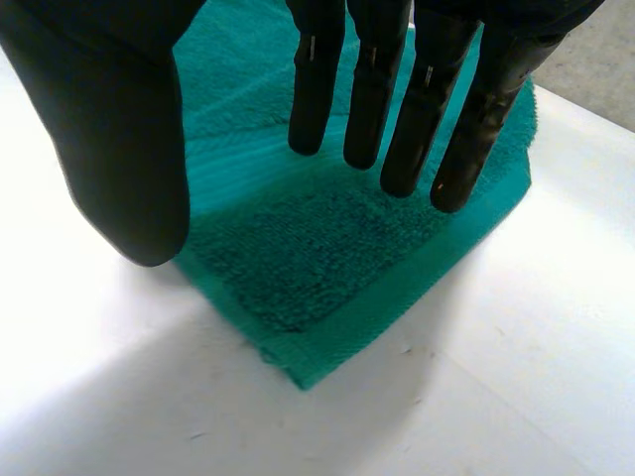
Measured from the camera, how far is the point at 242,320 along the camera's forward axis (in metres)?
0.11

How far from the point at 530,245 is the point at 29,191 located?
204 millimetres

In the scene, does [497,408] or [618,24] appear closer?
[497,408]

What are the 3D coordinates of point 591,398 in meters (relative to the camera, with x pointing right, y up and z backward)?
(0.092, -0.054, -0.128)

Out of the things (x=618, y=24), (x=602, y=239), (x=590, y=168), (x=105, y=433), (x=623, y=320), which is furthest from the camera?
(x=618, y=24)

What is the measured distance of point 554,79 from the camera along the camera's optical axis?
524mm

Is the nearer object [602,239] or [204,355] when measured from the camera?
[204,355]

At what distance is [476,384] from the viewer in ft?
0.39

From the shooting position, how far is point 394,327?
126 mm

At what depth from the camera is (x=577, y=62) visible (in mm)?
503

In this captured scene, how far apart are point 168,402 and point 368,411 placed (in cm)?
5.1

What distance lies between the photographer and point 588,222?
8.86 inches

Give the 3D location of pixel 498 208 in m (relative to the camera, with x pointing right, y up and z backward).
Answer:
(0.095, 0.013, -0.201)

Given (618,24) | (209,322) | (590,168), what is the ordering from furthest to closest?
1. (618,24)
2. (590,168)
3. (209,322)

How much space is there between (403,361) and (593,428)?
6.3 cm

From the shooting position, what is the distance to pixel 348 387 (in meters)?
0.11

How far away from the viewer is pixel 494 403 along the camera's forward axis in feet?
0.38

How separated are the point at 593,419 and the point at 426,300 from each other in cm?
6.2

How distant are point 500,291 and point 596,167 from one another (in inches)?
9.18

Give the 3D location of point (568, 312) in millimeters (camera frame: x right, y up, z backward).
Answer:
(103, -32, -157)

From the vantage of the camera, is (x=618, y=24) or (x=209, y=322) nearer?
(x=209, y=322)

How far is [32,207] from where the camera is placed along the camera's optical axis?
4.57 inches

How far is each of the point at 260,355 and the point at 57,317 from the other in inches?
2.05
